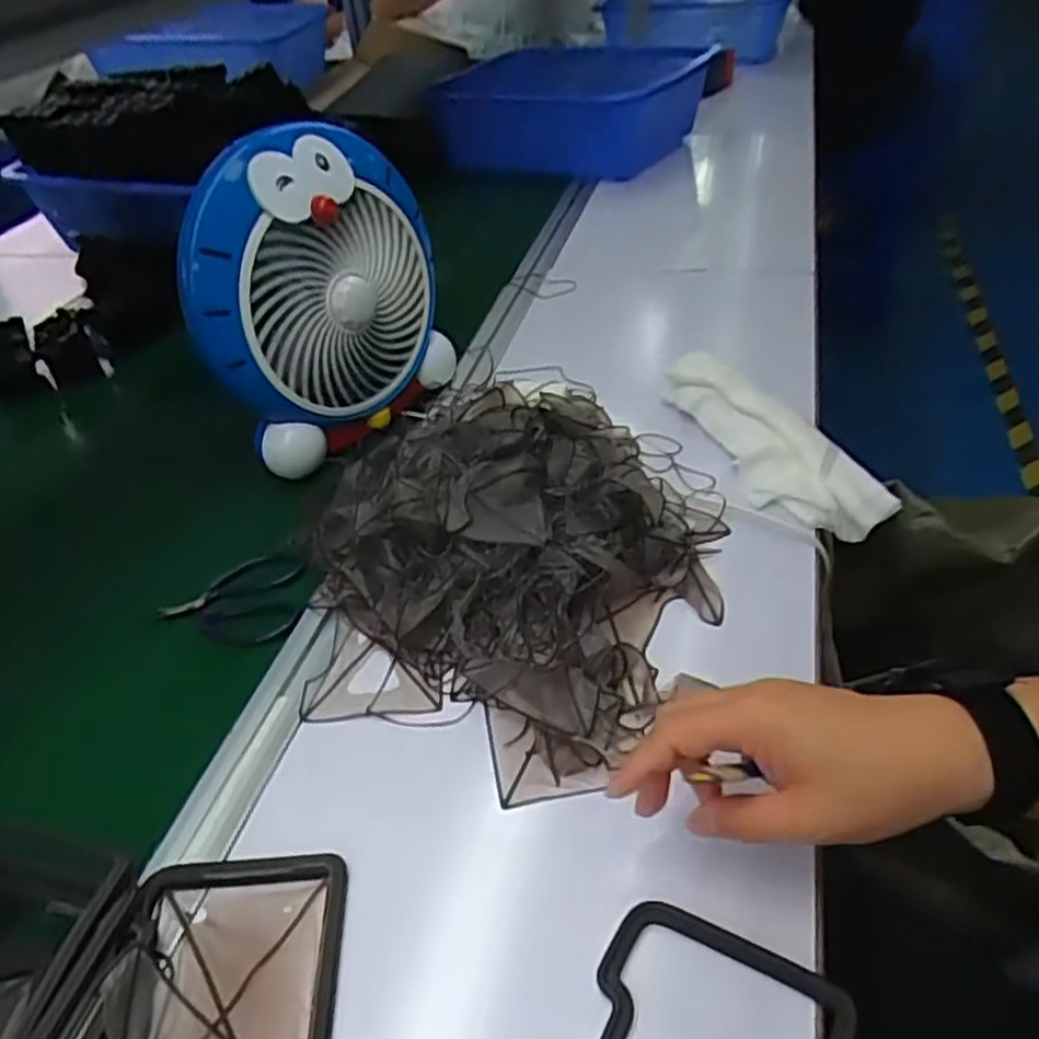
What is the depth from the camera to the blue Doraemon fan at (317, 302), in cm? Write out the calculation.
Opposite edges: (231, 145), (389, 415)
Actual span parallel to the image plane ≈ 26.1 cm
Span in the image = √((389 - 231)² + (415 - 145)²) = 313 px
Focal length ≈ 820 px
Depth = focal length × actual span / span in the image = 820 × 26.1 / 313 = 68.4 cm
